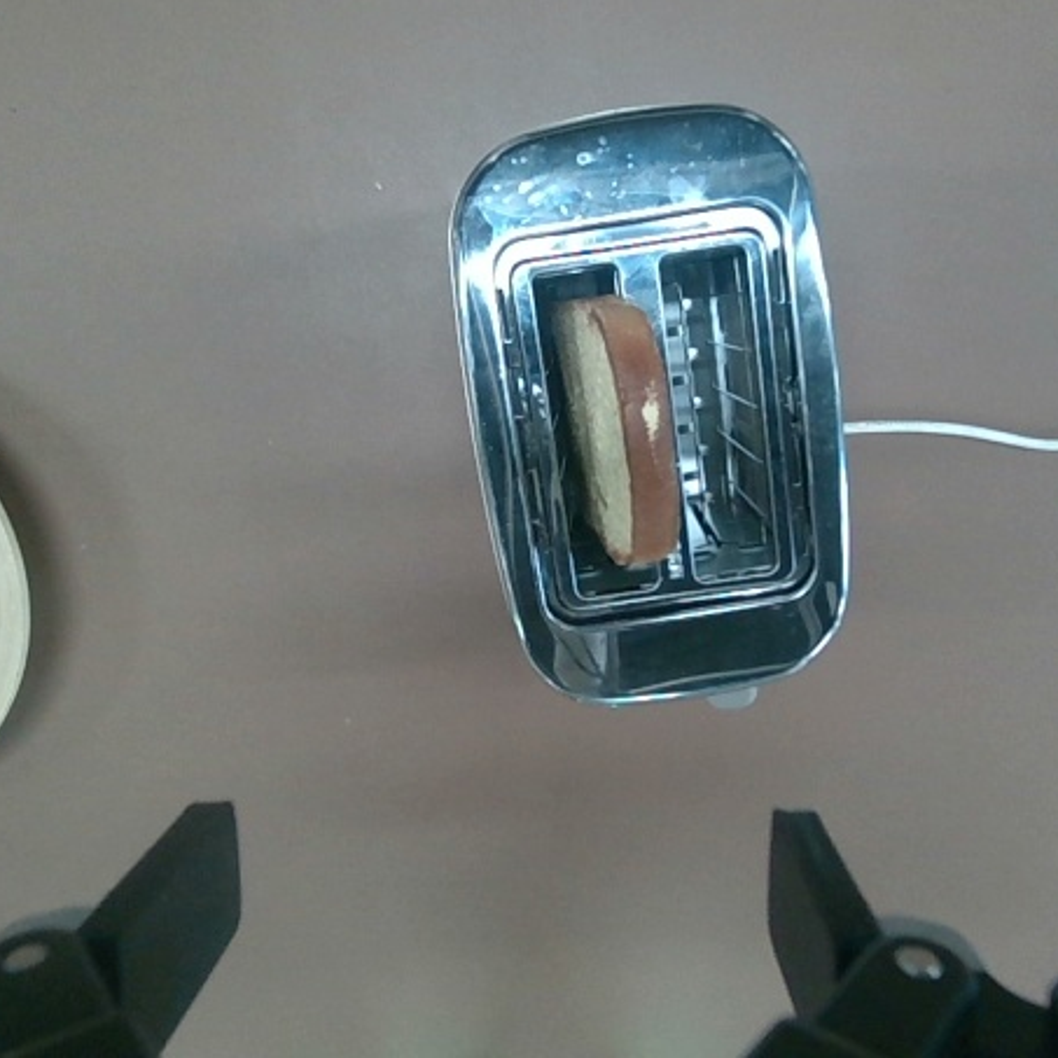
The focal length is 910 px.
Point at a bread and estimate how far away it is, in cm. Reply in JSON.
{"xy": [610, 363], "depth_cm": 32.5}
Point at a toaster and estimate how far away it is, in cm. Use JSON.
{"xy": [678, 211], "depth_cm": 35.6}
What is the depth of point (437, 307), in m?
0.544
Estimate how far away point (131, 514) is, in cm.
57.1
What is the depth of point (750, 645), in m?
0.396
